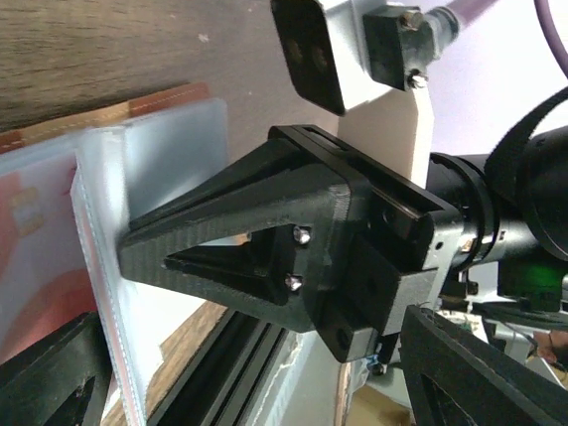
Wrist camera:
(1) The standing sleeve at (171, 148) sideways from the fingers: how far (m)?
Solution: Left: 0.035 m.
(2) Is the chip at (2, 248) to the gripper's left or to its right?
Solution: Left.
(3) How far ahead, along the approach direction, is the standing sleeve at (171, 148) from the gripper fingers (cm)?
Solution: Roughly 8.2 cm.
